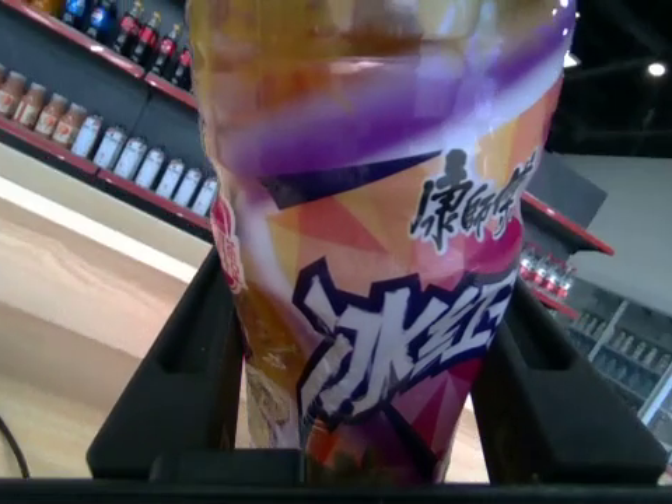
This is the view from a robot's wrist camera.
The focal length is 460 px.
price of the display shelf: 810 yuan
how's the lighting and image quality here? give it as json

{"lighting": "bright indoor, ceiling lights visible", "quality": "a bit soft and grainy"}

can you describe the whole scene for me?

a bottle of amber drink with a colorful wrapper printed with chinese characters is held up close between two black gripper fingers. behind it are shelves lined with rows of bottled drinks, plus a light wood surface on the left. the ceiling is dark with a few bright lights.

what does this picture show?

it shows a black gripper holding a drink bottle with a bright wrapper in front of shelves stocked with drinks.

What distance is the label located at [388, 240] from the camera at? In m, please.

0.065

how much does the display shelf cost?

the display shelf costs 810 yuan.

